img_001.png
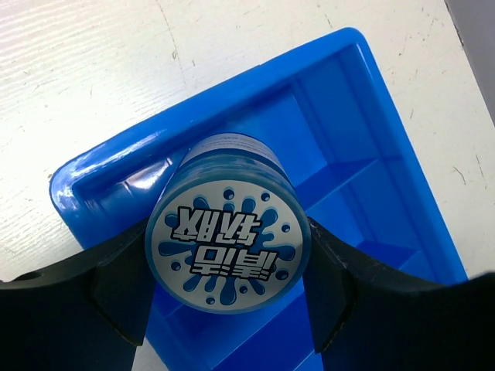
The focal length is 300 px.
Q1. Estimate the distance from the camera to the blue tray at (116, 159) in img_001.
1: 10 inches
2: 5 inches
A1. 2

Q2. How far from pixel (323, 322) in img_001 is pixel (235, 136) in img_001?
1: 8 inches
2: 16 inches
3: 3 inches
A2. 3

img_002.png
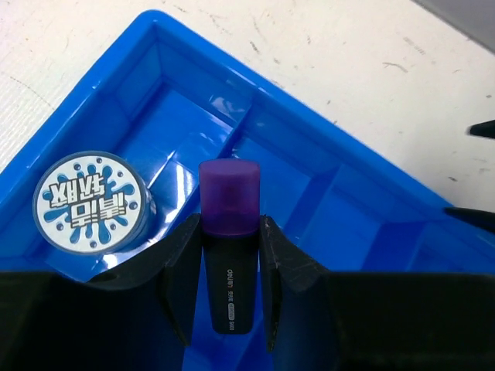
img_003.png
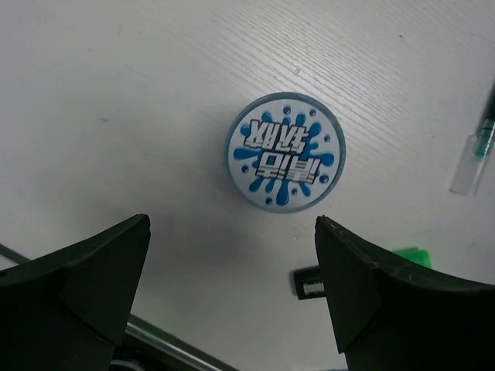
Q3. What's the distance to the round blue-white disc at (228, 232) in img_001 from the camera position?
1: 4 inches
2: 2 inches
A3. 1

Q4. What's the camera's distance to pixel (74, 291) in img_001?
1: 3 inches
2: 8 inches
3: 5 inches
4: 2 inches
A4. 1

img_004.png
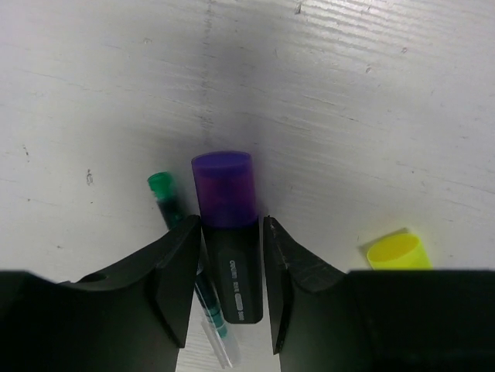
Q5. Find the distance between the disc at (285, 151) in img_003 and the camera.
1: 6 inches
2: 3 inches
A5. 1

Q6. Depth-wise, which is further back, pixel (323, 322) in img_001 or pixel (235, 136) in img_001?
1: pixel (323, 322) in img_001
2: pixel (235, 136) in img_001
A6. 2

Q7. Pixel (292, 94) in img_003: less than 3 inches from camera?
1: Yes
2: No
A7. 2

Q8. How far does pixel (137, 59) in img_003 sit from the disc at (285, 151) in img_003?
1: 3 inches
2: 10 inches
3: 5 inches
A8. 3

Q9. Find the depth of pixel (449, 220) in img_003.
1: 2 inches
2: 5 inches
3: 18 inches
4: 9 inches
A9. 4

